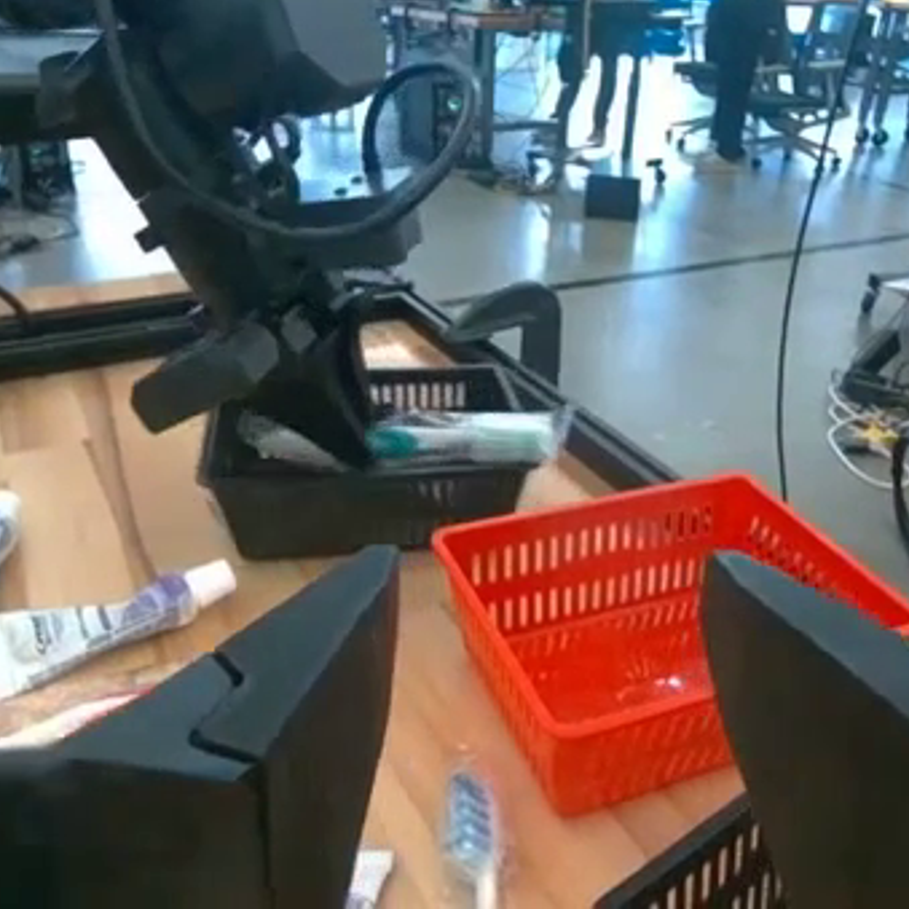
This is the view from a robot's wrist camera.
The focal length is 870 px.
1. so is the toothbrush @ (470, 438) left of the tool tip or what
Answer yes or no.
yes
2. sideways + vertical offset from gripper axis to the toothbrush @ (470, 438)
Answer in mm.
left by 19mm; down by 88mm
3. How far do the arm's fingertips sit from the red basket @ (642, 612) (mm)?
285mm
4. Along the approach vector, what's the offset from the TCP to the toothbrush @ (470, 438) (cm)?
27.5cm
